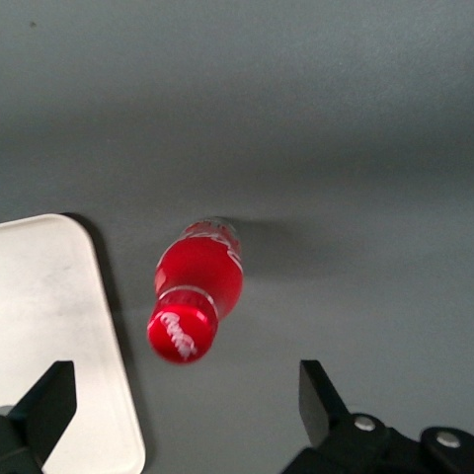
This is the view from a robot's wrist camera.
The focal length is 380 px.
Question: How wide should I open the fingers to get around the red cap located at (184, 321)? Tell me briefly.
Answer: Somewhere near 27 mm.

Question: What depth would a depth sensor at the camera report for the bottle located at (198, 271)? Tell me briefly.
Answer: 192 mm or so.

